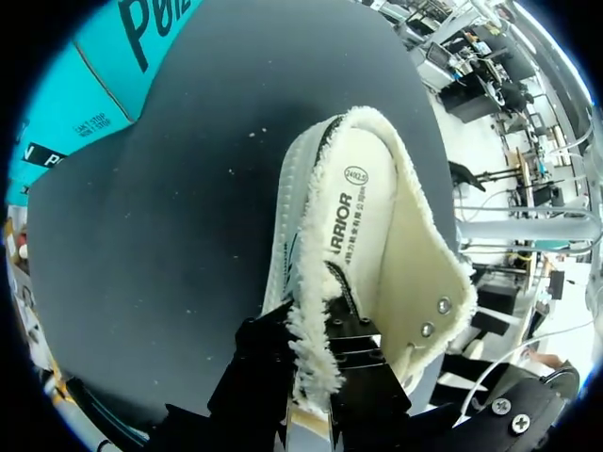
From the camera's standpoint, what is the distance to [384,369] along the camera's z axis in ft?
0.193

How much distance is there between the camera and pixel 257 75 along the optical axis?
0.152 metres

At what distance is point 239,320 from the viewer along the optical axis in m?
0.146

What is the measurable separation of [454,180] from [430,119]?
0.811m

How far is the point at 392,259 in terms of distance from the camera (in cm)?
12.0

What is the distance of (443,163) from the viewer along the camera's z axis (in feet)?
0.793

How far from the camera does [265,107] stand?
155 mm

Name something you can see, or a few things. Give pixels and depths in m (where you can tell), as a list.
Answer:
- teal box (85,85)
- table (170,235): 0.129 m
- pale insole (354,212): 0.117 m
- shoe (377,235): 0.122 m

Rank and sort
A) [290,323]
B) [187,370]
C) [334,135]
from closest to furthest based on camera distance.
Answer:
[290,323] → [334,135] → [187,370]

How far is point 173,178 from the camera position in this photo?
130 mm

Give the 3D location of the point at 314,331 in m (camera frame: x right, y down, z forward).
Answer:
(0.003, 0.040, 0.072)

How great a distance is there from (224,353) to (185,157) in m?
0.169

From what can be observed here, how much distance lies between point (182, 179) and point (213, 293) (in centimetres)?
9.5

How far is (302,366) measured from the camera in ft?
0.205

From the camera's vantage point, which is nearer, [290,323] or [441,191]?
[290,323]

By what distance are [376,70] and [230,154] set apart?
0.246 metres

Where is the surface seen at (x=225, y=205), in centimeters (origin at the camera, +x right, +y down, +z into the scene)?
(-6.4, -2.0, 14.6)

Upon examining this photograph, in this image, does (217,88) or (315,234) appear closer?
(315,234)
